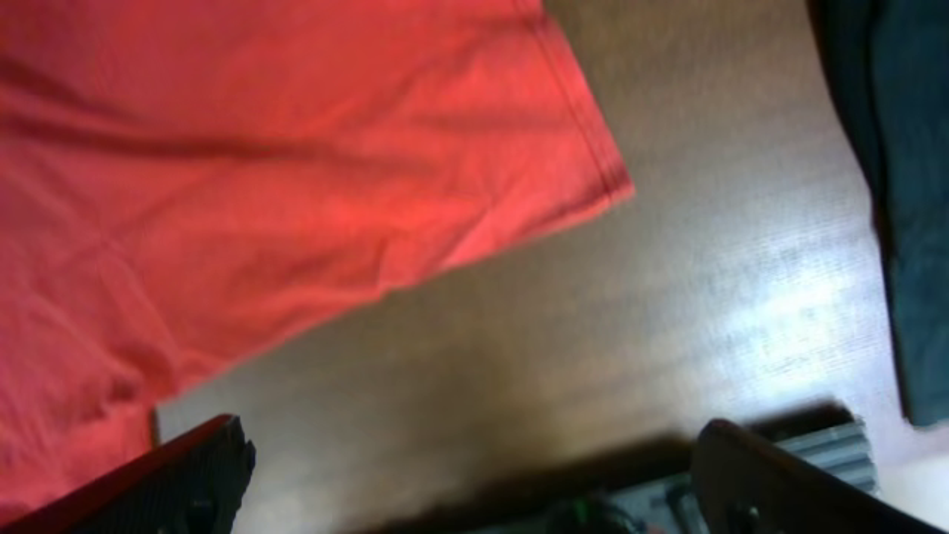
1. how far in front of the tool tip is the wrinkled orange cloth at (275, 155), along the approach
A) 947 mm
B) 483 mm
C) 246 mm
D) 126 mm
C)
2. lateral delta fingertips to the wrinkled orange cloth at (275, 155)
A) right 131 mm
B) left 131 mm
B)
